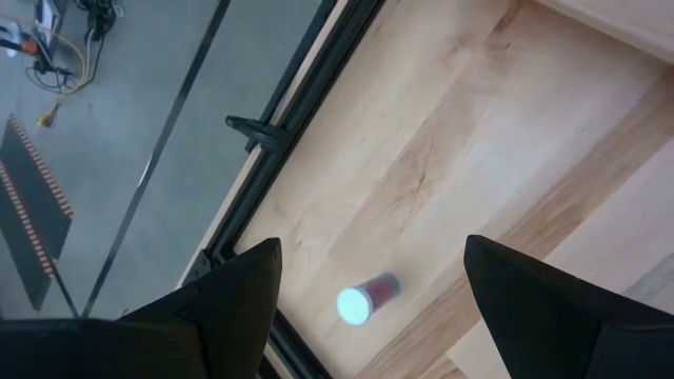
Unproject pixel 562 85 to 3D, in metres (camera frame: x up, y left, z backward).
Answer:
(0.072, -0.150, -0.228)

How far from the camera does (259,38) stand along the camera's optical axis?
152.8cm

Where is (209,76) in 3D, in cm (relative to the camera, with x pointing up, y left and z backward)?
(58.6, 66.0, -170.5)

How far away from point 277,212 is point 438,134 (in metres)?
0.180

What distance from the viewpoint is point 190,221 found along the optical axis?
5.894 ft

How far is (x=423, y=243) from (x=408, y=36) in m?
0.172

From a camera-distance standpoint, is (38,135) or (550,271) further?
(38,135)

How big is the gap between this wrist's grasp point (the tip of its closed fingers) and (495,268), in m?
0.037

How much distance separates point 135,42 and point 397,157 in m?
2.368

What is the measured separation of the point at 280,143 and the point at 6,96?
4200mm

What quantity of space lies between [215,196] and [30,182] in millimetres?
2415

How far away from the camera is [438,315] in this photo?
27.1 cm

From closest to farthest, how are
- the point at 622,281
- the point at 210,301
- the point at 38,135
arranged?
1. the point at 210,301
2. the point at 622,281
3. the point at 38,135

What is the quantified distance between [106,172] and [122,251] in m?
0.546

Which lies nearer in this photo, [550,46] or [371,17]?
[550,46]

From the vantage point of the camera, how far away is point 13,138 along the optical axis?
10.185 ft

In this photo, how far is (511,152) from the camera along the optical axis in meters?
0.244

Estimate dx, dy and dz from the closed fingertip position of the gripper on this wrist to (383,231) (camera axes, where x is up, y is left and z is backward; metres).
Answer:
(-0.014, -0.027, -0.186)

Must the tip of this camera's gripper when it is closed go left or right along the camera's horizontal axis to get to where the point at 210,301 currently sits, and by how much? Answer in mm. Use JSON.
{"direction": "left", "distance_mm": 35}

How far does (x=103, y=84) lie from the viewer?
2264mm

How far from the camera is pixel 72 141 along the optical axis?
251.5 cm

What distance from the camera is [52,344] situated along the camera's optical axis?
0.122 feet

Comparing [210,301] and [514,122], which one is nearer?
[210,301]

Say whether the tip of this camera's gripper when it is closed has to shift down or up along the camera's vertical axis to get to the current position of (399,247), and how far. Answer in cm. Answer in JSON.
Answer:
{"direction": "down", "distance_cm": 2.7}

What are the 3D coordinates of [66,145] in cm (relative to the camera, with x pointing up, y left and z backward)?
(35.9, 208.3, -256.8)

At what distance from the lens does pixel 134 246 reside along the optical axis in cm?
208.0

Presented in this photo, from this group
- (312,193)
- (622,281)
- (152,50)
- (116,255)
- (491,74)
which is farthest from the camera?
(116,255)
